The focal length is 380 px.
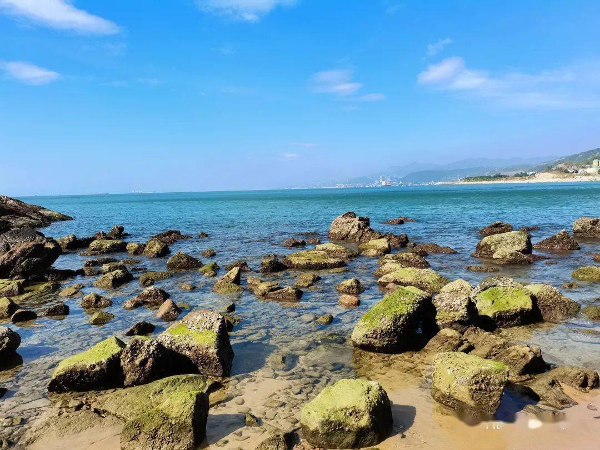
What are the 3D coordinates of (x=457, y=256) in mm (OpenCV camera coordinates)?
(10388, 2070, 25203)

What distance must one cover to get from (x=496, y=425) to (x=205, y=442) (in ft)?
17.6

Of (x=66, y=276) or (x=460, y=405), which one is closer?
(x=460, y=405)

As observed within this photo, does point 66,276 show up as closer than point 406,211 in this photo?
Yes

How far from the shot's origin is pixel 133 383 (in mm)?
8891

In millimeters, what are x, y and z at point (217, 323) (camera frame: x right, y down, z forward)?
(-2206, 2622, 10219)

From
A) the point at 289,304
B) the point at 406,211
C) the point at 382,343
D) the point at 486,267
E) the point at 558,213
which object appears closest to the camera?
the point at 382,343

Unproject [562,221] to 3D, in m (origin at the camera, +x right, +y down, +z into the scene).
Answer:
(30.29, -0.35, 44.09)

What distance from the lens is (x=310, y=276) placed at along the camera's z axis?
64.0 feet

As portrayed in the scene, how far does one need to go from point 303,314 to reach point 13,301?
13.0 meters

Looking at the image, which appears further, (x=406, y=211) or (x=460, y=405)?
(x=406, y=211)

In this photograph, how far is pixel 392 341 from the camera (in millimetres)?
10547

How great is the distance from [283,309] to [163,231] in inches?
1382

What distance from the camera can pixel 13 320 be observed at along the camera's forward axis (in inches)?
555

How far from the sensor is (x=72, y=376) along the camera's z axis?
8781 millimetres

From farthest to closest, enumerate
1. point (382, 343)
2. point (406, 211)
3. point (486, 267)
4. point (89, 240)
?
point (406, 211), point (89, 240), point (486, 267), point (382, 343)

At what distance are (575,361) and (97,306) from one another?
16.4m

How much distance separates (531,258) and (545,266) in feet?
5.21

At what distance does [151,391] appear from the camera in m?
8.16

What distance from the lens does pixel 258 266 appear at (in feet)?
77.1

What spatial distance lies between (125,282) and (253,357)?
1258 centimetres

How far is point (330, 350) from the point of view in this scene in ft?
35.8

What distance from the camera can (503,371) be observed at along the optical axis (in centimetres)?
743
